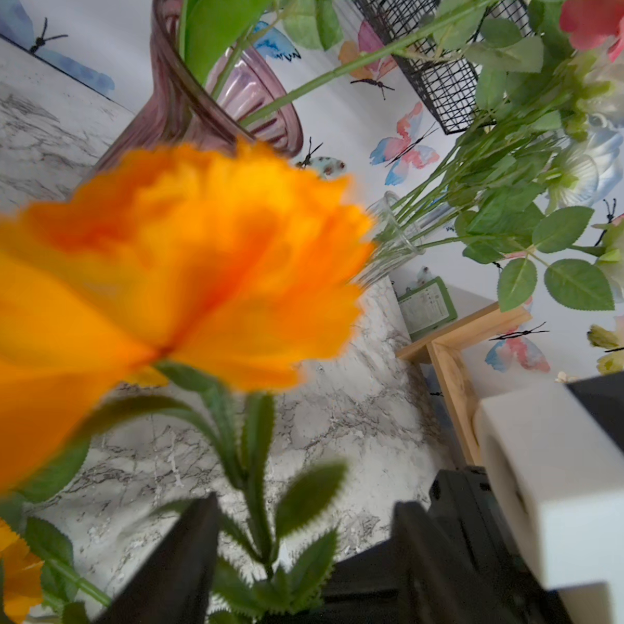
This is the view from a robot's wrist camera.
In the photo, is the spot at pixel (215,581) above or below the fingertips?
below
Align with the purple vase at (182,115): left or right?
left
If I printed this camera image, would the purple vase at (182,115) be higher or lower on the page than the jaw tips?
higher
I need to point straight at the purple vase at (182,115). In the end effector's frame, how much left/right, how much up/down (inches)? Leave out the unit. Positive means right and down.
-2.4, -3.7
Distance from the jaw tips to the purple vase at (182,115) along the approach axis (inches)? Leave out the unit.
5.4
